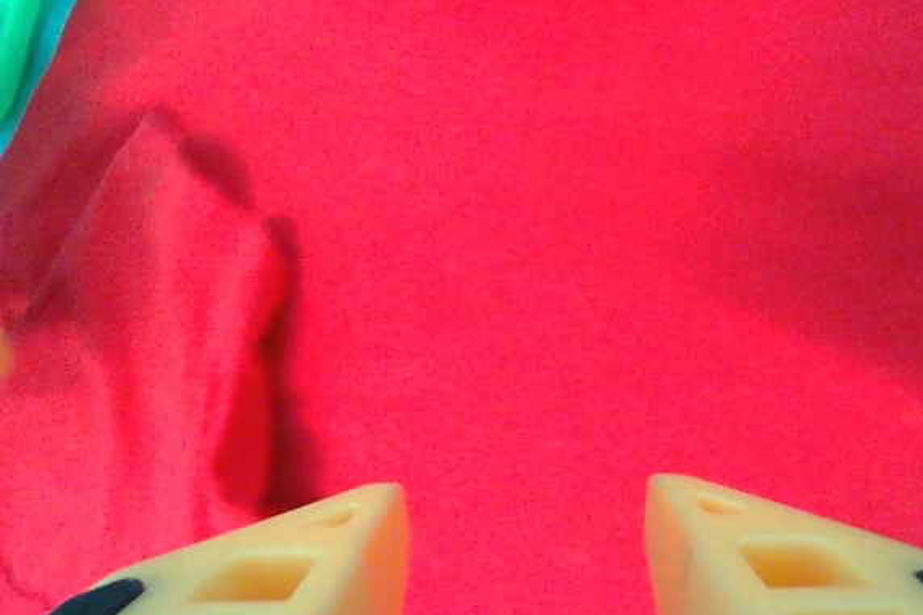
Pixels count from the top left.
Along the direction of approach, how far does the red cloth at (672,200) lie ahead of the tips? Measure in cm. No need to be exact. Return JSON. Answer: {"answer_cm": 8}
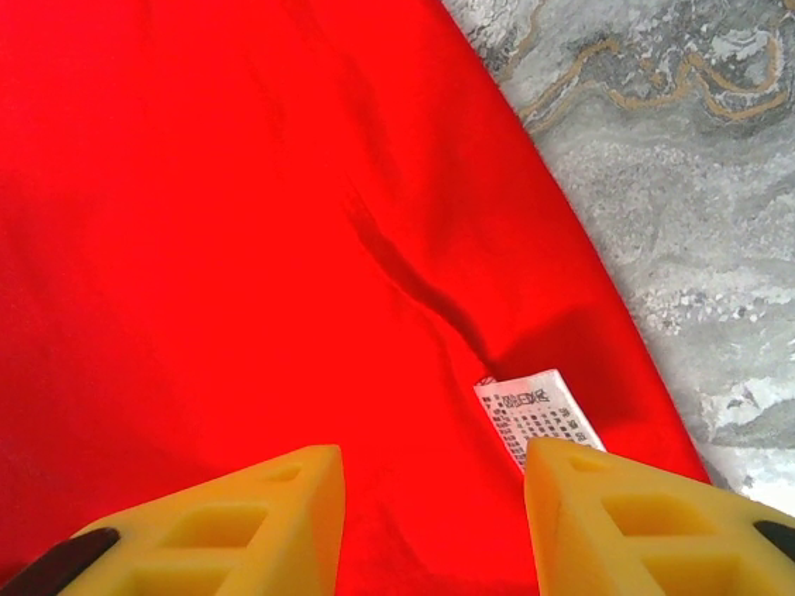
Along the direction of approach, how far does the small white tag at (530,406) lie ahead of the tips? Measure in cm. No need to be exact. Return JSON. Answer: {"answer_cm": 4}
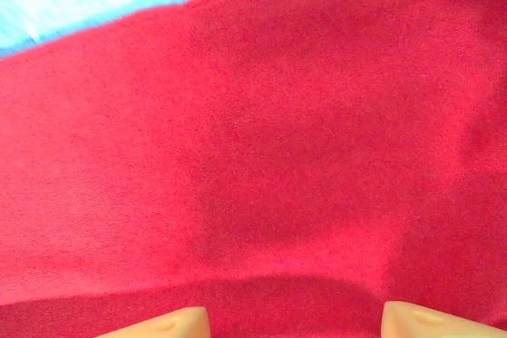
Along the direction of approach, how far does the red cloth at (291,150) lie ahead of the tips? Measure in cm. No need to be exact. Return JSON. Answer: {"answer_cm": 3}
